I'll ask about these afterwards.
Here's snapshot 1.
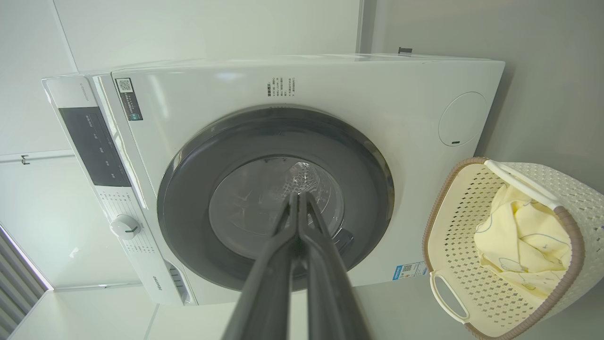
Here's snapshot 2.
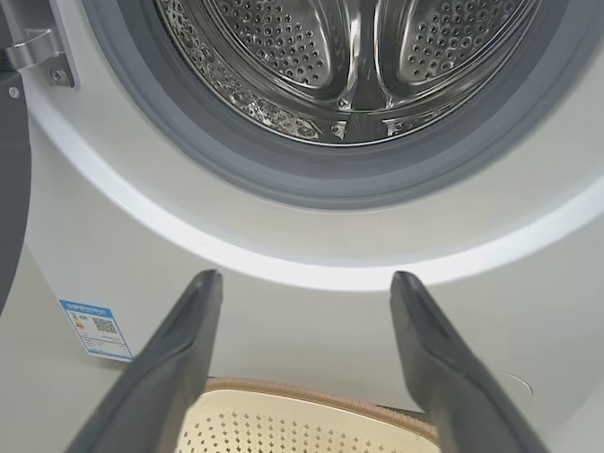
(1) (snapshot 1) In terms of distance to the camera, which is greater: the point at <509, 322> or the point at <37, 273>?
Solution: The point at <37, 273>
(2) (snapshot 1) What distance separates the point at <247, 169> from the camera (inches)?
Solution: 18.1 in
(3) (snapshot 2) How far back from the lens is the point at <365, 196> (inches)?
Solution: 13.7 in
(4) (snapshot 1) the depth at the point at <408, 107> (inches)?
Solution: 16.9 in
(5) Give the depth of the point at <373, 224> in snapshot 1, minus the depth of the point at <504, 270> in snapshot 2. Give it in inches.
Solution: 6.7 in
